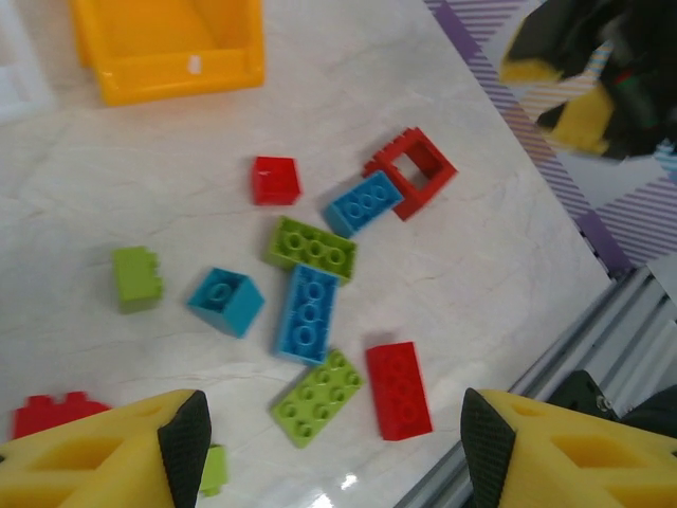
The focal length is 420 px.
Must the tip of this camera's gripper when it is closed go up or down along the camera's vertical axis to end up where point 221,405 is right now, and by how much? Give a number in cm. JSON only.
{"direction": "down", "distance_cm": 5.9}

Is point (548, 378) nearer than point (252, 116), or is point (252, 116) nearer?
point (252, 116)

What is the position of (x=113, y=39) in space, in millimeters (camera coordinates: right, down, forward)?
(-169, -167, 318)

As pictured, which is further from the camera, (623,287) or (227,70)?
(623,287)

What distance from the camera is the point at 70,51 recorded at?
30.0 centimetres

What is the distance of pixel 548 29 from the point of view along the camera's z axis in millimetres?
245

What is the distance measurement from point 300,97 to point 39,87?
0.201 m

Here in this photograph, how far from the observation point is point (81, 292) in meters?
0.249

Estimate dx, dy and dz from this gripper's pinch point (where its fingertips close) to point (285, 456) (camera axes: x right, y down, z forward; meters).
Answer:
(-0.031, 0.093, 0.171)

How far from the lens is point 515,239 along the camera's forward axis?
430mm

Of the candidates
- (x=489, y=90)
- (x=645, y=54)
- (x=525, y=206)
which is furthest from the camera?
(x=489, y=90)

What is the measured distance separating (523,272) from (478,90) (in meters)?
0.232

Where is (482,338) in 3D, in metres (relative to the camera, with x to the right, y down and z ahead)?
(0.133, 0.073, 0.365)

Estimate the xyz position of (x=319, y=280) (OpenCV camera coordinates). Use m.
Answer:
(-0.009, 0.019, 0.302)

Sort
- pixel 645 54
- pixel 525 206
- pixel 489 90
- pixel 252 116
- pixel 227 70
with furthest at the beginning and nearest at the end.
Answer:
pixel 489 90 → pixel 525 206 → pixel 252 116 → pixel 227 70 → pixel 645 54

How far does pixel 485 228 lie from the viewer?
417 mm

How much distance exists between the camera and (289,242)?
0.994 feet

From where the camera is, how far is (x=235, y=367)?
0.270 m

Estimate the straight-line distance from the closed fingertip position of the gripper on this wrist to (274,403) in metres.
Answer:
0.195

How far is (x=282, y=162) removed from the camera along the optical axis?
0.315 metres

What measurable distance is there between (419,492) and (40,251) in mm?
295

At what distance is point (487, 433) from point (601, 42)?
253 millimetres

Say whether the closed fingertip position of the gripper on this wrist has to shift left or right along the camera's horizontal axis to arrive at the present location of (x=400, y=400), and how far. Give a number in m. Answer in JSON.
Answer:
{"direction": "right", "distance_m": 0.047}

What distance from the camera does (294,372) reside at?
285 mm

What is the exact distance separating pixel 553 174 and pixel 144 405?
23.55 inches

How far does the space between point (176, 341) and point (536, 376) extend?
1.026 feet
